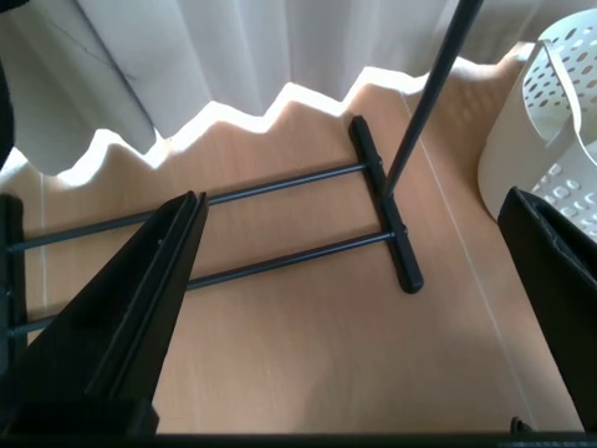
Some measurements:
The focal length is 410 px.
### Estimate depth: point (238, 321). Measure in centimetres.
81.0

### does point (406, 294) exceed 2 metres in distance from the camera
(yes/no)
no

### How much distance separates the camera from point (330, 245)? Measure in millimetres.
849

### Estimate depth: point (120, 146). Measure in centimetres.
95.7

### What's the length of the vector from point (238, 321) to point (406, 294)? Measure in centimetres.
34.3

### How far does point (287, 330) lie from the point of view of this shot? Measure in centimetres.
80.2

